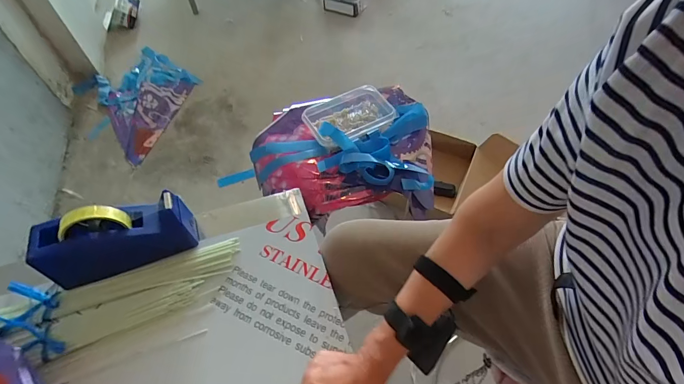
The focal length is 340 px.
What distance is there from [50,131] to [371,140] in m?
1.249

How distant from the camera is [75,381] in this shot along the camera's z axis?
1.492 ft

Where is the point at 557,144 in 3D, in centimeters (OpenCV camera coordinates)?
(17.0, -3.8, 27.1)

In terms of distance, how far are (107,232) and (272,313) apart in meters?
0.267

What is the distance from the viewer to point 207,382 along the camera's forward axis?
46.2 cm

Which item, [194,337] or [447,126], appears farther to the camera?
[447,126]

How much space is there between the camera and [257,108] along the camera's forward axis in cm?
152.5

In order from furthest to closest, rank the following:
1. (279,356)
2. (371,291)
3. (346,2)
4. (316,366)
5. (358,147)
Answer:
1. (346,2)
2. (358,147)
3. (371,291)
4. (279,356)
5. (316,366)

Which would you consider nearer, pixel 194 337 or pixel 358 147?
pixel 194 337

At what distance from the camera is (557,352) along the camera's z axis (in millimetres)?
403

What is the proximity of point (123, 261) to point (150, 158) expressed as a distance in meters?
0.932

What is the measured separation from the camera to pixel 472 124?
54.36 inches

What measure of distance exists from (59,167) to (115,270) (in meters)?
1.006

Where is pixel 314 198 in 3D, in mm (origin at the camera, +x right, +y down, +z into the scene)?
(-53, 12, 667)

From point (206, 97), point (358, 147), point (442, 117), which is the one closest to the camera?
point (358, 147)

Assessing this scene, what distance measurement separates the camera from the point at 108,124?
145.2cm

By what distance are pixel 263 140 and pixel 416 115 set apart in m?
0.335

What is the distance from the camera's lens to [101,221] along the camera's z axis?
0.488 meters

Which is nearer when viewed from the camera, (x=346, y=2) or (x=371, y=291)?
(x=371, y=291)

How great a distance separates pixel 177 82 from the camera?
155.7cm

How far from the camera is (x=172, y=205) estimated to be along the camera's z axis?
0.523 m

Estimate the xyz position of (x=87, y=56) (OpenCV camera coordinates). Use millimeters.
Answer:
(-1089, -581, 1469)

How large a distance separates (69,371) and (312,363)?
1.089 feet
